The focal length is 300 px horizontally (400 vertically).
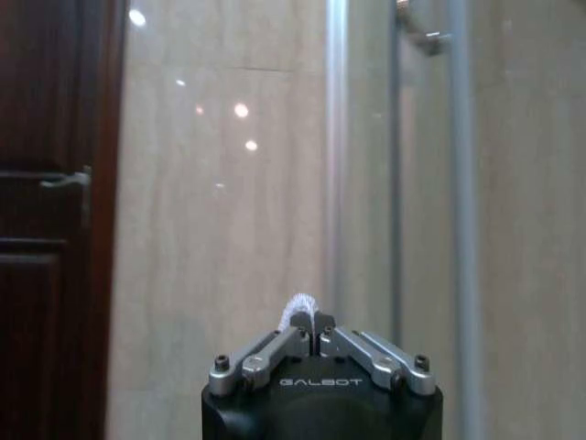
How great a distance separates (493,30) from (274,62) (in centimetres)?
60.5

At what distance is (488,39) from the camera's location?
80.9 cm

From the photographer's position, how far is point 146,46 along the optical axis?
0.80 m

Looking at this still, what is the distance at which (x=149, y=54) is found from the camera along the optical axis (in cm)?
79.3

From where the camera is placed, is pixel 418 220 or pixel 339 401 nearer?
pixel 339 401

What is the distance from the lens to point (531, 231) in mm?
784

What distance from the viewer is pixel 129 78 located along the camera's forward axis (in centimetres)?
78.6

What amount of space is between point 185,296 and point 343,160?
0.48m

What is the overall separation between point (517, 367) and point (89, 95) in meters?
1.31

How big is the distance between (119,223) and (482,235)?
37.03 inches

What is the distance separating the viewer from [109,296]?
72.9 cm

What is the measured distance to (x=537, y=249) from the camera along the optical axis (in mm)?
781

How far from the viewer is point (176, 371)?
0.75 metres

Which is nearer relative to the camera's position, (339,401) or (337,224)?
(339,401)

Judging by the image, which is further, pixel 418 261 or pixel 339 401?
pixel 418 261

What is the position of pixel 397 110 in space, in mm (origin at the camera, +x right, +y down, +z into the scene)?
(270, -230, 787)

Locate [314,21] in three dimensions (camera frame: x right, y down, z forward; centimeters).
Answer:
(5.3, -42.1, 81.7)

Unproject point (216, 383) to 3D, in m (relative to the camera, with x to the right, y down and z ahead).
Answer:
(-0.034, 0.051, 0.129)

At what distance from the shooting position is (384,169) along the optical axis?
77.5cm

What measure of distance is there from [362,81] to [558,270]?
0.64m

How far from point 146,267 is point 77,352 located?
1.020 feet
